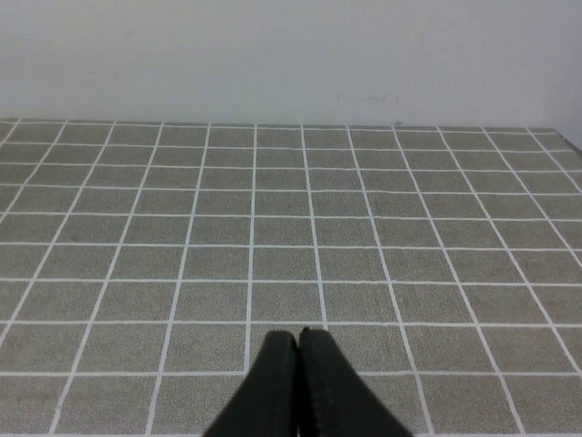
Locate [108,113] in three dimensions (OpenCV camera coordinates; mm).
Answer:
(-190, -109, 572)

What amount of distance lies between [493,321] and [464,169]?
0.662 feet

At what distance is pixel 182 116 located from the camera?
578 millimetres

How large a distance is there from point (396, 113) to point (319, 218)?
0.664ft

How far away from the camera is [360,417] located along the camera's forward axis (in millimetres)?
80

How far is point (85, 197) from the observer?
45.5 centimetres

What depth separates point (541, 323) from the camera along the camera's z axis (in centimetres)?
35.5

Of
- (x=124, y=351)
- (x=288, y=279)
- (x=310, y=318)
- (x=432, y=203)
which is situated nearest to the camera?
(x=124, y=351)

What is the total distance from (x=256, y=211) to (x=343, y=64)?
0.20 metres

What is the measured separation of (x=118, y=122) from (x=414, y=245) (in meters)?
0.34

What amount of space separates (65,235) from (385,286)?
24.0cm

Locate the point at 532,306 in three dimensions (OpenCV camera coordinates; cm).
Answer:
(16.0, 5.9, 36.8)

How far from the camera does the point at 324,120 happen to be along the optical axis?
1.925 feet

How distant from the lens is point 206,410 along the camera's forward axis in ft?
0.95

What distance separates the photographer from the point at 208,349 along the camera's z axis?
323 mm

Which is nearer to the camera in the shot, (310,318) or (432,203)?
(310,318)

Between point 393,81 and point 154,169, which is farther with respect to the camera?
point 393,81

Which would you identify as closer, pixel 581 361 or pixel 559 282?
pixel 581 361

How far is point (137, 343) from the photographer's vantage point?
32.6 cm

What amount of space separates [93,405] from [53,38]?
37.7cm

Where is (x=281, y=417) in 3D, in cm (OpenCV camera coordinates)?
(-0.1, 2.9, 8.0)

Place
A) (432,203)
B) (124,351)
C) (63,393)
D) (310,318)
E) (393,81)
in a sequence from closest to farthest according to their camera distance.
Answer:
(63,393)
(124,351)
(310,318)
(432,203)
(393,81)

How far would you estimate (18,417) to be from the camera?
28.1 centimetres
